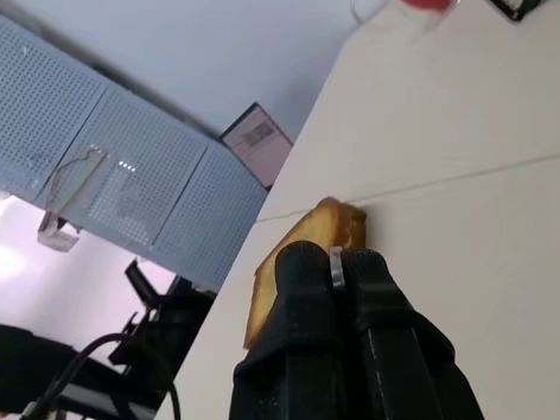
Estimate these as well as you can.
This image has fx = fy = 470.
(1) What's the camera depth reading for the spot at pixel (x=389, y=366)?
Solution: roughly 6.1 centimeters
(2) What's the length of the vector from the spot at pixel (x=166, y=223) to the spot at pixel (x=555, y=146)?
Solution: roughly 140.6 centimeters
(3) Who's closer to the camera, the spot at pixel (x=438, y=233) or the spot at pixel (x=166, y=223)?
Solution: the spot at pixel (x=438, y=233)
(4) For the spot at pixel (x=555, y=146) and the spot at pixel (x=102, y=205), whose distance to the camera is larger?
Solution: the spot at pixel (x=102, y=205)
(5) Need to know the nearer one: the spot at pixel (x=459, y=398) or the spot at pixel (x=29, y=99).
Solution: the spot at pixel (x=459, y=398)
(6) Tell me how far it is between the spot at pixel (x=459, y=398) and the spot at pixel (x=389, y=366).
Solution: roughly 1.1 centimeters
